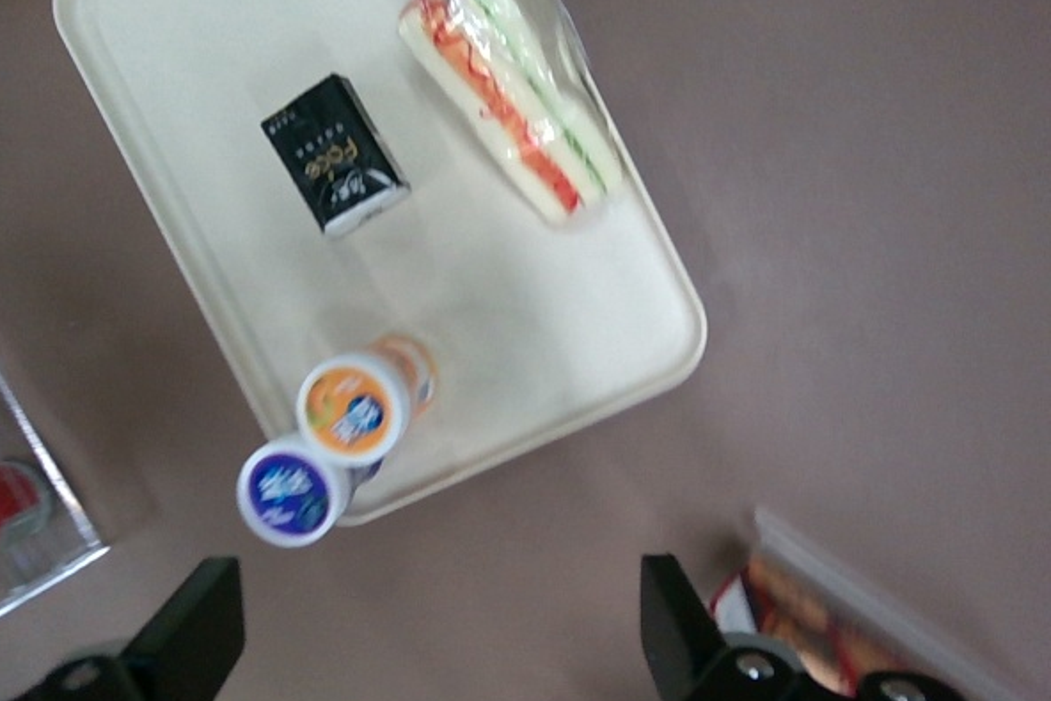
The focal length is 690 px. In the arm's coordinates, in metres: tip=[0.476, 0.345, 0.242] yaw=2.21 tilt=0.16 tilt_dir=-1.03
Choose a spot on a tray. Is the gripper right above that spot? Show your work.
Tray: at (205, 11)
Where the gripper would land: (546, 370)
Error right in the image ≈ -0.200 m
Error up in the image ≈ 0.216 m
Image right, in the arm's axes = (cos(yaw), sin(yaw)) = (cos(2.21), sin(2.21)) = (-0.597, 0.803)
Image up, in the arm's axes = (-sin(yaw), cos(yaw)) = (-0.803, -0.597)
Move = error right · image right + error up · image up = -0.200 · (-0.597, 0.803) + 0.216 · (-0.803, -0.597) = (-0.054, -0.290) m
New position = tip + move = (0.476, 0.345) + (-0.054, -0.290) = (0.422, 0.055) m
Distance to move = √((-0.054)² + (-0.290)²) = 0.295 m
Lined up (within 0.02 m)? 0.295 ≥ 0.02, so no
